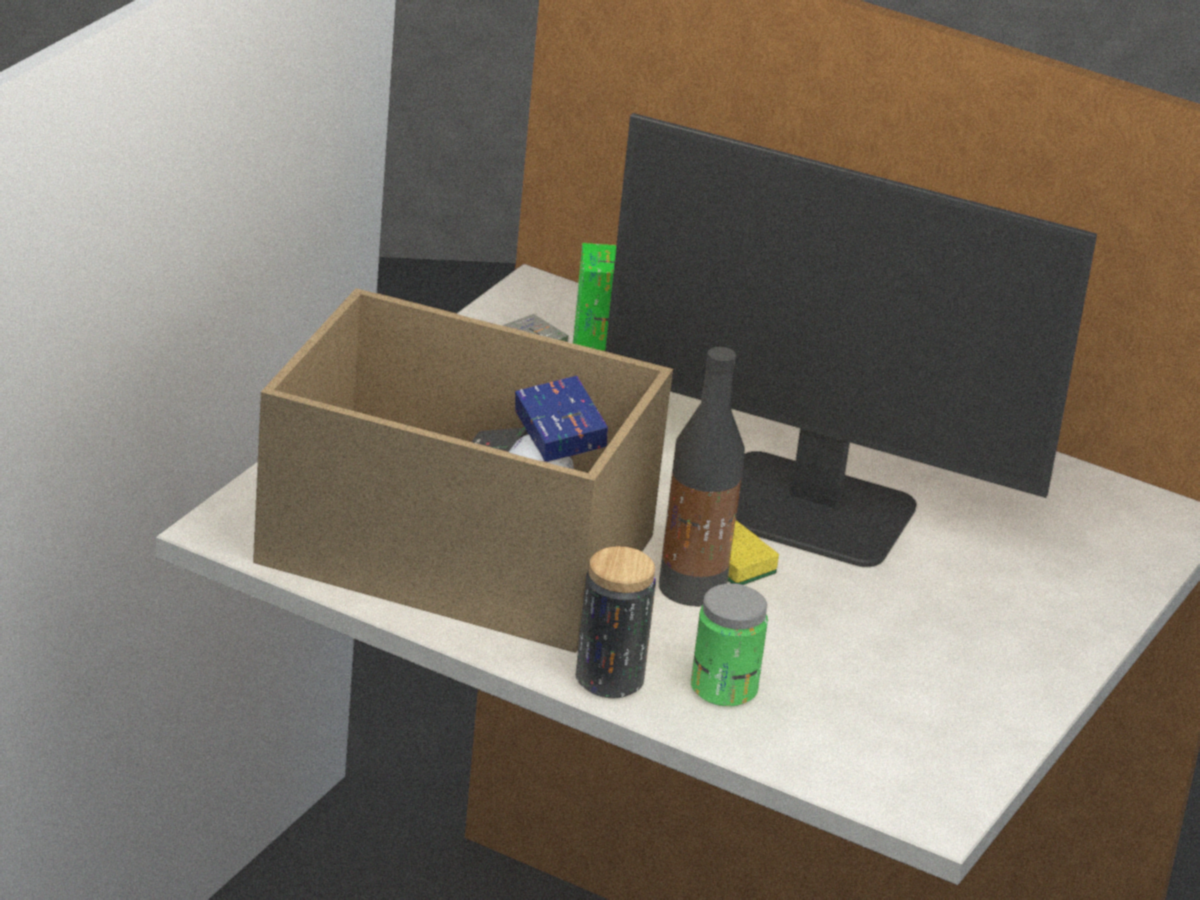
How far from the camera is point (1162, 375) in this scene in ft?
13.188

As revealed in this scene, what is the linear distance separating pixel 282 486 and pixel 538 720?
112.0 cm

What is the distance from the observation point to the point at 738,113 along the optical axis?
415.8cm

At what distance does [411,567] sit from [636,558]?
0.273m

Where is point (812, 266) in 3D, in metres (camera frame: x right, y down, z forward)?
(0.237, -0.204, 3.813)

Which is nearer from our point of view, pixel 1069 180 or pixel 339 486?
pixel 339 486

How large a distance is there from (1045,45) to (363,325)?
8.760ft

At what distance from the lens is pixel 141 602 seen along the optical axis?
14.103ft

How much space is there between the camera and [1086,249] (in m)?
3.675

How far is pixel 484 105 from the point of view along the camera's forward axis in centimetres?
622.7

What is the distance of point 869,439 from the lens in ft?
12.757

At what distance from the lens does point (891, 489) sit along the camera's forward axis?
4009mm

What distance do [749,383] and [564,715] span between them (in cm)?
51.2

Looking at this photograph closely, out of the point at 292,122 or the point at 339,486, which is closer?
the point at 339,486

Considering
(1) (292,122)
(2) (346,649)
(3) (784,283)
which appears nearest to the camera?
(3) (784,283)

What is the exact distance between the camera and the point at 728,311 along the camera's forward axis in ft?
12.734

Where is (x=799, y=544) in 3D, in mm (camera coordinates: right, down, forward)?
(227, 107, 3893)

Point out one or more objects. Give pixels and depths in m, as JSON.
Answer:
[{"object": "box", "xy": [561, 419], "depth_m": 3.727}, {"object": "bottle", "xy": [703, 491], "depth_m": 3.701}]
